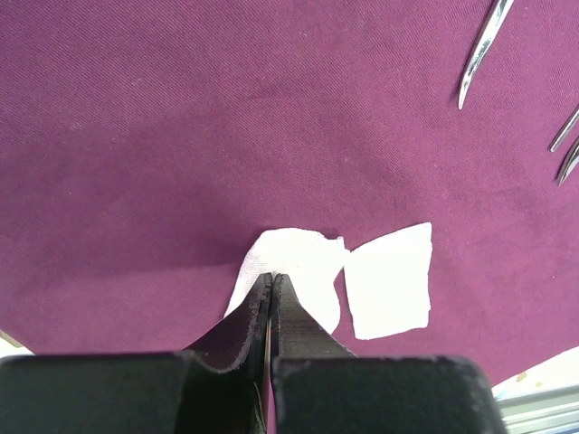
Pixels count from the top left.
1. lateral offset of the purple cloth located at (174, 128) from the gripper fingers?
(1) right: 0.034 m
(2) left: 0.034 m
2
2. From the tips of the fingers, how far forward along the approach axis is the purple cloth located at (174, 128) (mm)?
24 mm
